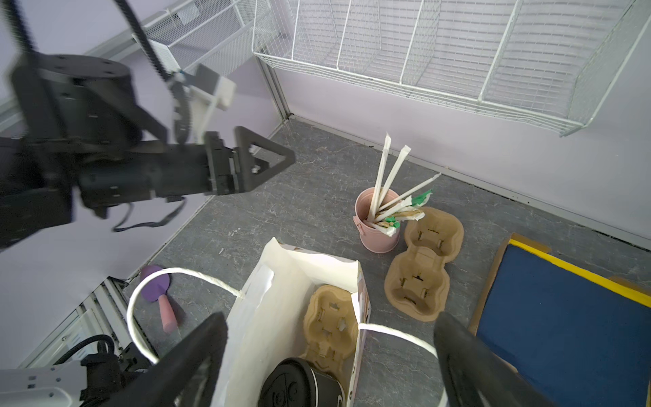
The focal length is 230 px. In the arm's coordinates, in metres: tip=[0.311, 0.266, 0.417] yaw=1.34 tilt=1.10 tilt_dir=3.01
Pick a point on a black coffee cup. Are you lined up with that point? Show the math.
Black coffee cup: pixel (331, 387)
Where the gripper would land if lowered vertically: (370, 361)
Gap right in the picture ≈ -0.060 m
Gap up in the picture ≈ -0.033 m
Picture right, in the arm's axes = (cos(yaw), sin(yaw)) = (cos(1.34), sin(1.34)) = (0.229, 0.973)
Picture up, in the arm's axes = (-sin(yaw), cos(yaw)) = (-0.973, 0.229)
Move = gap right · picture right + gap up · picture up = -0.060 · (0.229, 0.973) + (-0.033) · (-0.973, 0.229) = (0.018, -0.066) m
Target = tip + move = (0.311, 0.266) + (0.018, -0.066) = (0.329, 0.200) m
Length of the move = √(0.018² + (-0.066)²) = 0.068 m
Lined up (within 0.02 m)? 0.068 ≥ 0.02, so no
